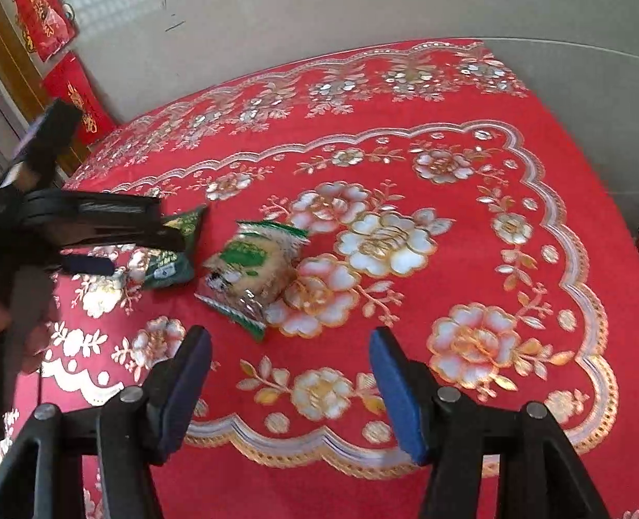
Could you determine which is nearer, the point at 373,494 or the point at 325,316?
the point at 373,494

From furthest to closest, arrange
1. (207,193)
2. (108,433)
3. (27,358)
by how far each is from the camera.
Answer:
(207,193) → (27,358) → (108,433)

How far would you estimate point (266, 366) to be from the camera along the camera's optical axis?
17.4 centimetres

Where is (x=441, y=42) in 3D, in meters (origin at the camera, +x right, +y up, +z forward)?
(0.213, 0.355, 0.414)

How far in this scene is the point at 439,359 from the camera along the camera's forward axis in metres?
0.151

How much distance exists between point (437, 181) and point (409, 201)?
3.0cm

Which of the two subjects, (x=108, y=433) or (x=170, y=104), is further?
(x=170, y=104)

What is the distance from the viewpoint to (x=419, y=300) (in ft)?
0.572

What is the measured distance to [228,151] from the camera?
1.131 feet

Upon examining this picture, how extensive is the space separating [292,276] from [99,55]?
72.8 cm

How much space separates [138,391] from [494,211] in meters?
0.220

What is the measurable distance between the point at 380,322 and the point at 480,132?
7.95 inches

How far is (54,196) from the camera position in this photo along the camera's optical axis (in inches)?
4.75

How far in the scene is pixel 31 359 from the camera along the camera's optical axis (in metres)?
0.116

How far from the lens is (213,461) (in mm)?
143

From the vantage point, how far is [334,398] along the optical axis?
153 mm

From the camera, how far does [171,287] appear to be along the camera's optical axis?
9.21 inches

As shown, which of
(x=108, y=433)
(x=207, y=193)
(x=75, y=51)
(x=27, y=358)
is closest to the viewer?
(x=108, y=433)

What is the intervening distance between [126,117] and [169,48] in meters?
0.235

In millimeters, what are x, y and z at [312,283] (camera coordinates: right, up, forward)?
(-4, -15, 202)

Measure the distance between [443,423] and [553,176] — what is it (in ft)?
0.739

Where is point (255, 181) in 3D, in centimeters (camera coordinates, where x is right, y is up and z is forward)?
(-5.9, 7.3, 29.0)
